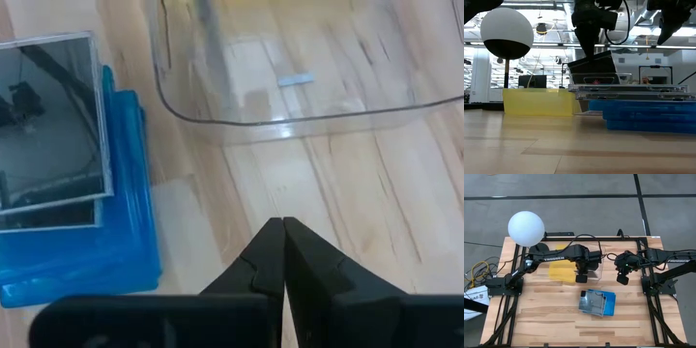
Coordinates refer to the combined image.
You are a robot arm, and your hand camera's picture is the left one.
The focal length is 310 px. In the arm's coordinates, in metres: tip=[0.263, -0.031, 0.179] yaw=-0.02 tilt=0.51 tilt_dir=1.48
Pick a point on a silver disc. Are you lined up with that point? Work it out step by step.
Silver disc: at (25, 126)
Spot straight below the gripper: (256, 226)
Offset right in the image ≈ -0.192 m
Offset up in the image ≈ 0.081 m
Image right, in the arm's axes = (cos(yaw), sin(yaw)) = (cos(-0.02), sin(-0.02)) = (1.000, -0.020)
Image up, in the arm's axes = (-sin(yaw), cos(yaw)) = (0.020, 1.000)
Move = offset right · image right + offset up · image up = -0.192 · (1.000, -0.020) + 0.081 · (0.020, 1.000) = (-0.190, 0.085) m
Target = tip + move = (0.263, -0.031) + (-0.190, 0.085) = (0.073, 0.054) m
Length of the move = √((-0.190)² + 0.085²) = 0.208 m
Lined up (within 0.02 m)? 0.208 ≥ 0.02, so no
